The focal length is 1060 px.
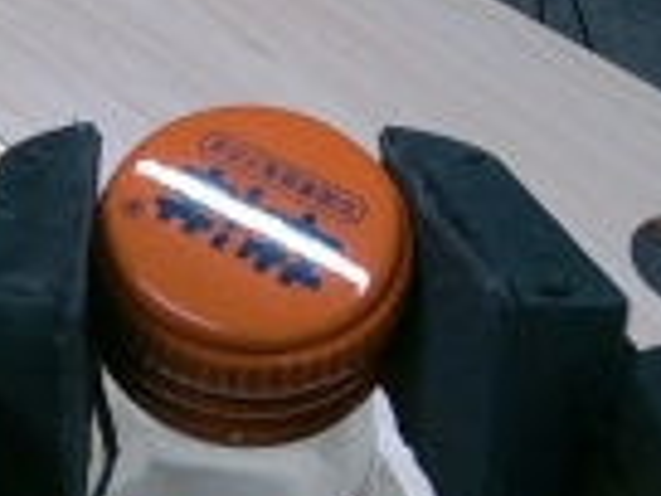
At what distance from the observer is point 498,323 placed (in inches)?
3.03

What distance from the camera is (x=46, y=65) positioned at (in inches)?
19.22

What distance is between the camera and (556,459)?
0.082 metres

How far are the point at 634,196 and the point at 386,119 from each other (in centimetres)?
11.2

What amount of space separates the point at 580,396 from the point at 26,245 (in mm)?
41

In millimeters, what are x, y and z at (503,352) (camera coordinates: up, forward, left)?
(-7, 78, -12)

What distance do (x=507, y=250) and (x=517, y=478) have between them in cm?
1.7

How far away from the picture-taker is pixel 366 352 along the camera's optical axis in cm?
8.7

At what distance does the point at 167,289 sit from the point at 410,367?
0.078ft

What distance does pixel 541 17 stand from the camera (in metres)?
1.502

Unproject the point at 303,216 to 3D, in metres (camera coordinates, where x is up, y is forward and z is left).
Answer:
(0.003, 0.091, 0.003)

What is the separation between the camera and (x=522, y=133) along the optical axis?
19.91 inches

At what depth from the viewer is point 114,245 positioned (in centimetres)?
8.6

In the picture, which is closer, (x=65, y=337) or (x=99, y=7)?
(x=65, y=337)

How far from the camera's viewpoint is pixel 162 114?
481 mm

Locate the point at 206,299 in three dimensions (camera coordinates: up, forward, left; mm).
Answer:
(-4, 84, 10)

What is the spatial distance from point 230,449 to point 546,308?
0.029 meters

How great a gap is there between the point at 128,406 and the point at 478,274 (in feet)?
0.103

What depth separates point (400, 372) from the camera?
97mm
